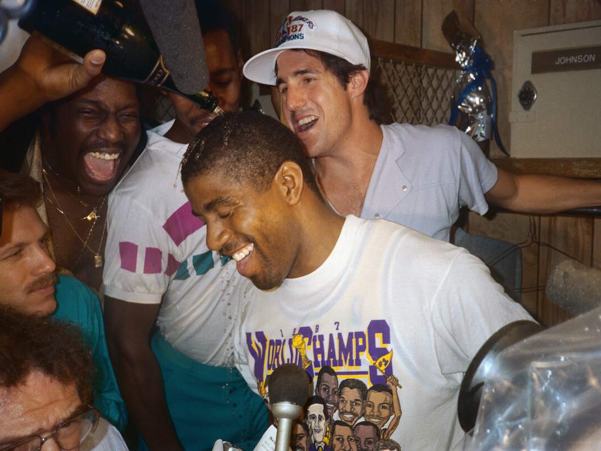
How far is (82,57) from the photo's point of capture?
0.92m

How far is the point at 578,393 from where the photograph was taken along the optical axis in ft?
1.81

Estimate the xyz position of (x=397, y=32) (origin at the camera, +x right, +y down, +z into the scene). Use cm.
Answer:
(26, -51, 155)

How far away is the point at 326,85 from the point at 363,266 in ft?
1.37

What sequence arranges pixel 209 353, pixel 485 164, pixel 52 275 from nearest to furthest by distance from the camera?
pixel 52 275, pixel 209 353, pixel 485 164

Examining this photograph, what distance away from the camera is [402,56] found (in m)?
1.51

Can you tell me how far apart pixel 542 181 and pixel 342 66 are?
557mm

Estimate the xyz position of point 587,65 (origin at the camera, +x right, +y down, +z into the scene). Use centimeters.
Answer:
(71, -40, 144)

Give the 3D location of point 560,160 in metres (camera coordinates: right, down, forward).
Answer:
(0.65, -0.16, 1.45)

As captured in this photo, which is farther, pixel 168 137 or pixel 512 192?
pixel 512 192

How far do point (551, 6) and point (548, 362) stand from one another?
130 centimetres

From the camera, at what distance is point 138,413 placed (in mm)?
1074

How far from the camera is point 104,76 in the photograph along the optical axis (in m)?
0.96

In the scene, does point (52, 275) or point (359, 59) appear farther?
point (359, 59)

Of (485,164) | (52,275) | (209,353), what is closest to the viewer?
(52,275)

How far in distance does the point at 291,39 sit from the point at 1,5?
1.75 feet

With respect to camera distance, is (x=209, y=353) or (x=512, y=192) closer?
(x=209, y=353)

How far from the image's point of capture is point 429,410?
0.96 metres

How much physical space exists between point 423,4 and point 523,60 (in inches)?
12.1

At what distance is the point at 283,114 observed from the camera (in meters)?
1.21

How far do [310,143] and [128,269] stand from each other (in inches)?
17.1

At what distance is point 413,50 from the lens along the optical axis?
5.01 feet

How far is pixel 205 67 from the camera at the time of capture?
1059 mm
